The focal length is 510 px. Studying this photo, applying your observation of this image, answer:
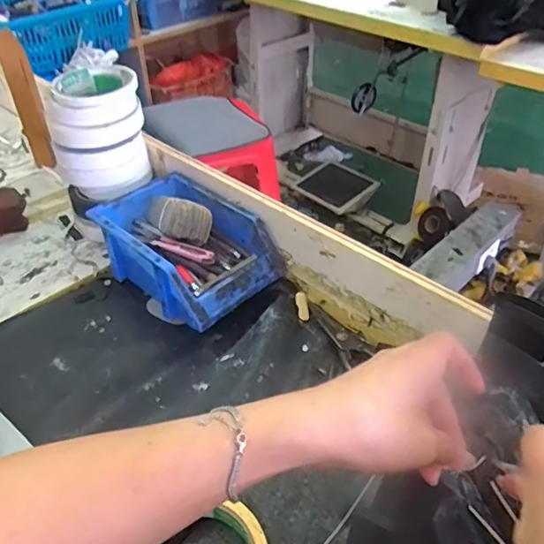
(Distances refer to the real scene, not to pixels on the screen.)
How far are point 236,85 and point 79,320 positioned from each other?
2315 mm

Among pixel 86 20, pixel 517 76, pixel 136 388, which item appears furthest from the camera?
pixel 86 20

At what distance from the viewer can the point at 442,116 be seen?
163.5cm

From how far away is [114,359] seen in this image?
492 mm

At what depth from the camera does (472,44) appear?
1326 millimetres

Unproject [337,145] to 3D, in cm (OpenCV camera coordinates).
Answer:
(35.5, -68.4, 277.0)

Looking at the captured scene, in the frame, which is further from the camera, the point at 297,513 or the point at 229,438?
the point at 297,513

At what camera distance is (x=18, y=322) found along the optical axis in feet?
1.749

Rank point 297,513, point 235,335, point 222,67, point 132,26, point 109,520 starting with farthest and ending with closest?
point 222,67 → point 132,26 → point 235,335 → point 297,513 → point 109,520

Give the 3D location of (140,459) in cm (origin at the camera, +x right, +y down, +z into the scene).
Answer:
(-6.1, 8.8, 24.0)

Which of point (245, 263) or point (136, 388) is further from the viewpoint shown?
point (245, 263)

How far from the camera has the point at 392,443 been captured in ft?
0.850

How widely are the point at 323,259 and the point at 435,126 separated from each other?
1.329 metres

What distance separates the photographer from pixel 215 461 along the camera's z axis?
24.3cm

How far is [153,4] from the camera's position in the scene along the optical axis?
2179mm

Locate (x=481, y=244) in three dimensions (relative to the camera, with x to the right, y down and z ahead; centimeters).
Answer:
(62.7, -8.3, 153.4)

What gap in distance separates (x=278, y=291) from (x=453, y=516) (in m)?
0.290

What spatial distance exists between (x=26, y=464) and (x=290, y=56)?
2446 millimetres

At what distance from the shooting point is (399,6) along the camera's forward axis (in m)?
1.605

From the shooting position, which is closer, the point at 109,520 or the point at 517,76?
the point at 109,520

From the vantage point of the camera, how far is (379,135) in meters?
2.416

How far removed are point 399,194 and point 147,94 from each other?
4.232 feet

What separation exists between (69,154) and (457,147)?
4.935 ft
